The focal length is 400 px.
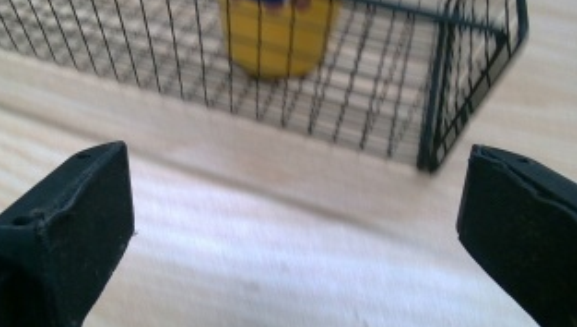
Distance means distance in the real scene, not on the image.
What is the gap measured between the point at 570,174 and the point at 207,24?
208 mm

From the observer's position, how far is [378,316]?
0.148 m

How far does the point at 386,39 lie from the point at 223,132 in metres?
0.121

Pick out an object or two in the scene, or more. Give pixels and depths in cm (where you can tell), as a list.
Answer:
- black wire basket (432, 113)
- yellow cup (277, 4): 17.7 cm

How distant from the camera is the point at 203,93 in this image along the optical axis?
208 millimetres

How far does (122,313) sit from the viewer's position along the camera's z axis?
0.141 meters

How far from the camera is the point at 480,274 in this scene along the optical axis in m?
0.161

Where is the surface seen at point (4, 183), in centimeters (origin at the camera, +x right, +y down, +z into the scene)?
(-12.5, 0.9, 16.8)

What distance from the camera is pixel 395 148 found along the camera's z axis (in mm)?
195

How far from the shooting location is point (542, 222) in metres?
0.071

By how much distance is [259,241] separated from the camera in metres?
0.161

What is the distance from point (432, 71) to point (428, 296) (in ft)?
0.426

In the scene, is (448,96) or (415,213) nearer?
(415,213)

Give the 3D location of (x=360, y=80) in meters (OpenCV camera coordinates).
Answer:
(0.039, -0.046, 0.222)

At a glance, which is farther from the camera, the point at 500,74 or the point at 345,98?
the point at 345,98

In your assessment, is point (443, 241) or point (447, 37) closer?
point (443, 241)

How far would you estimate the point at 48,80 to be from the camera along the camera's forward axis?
20.7 centimetres

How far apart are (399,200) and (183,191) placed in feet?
0.307
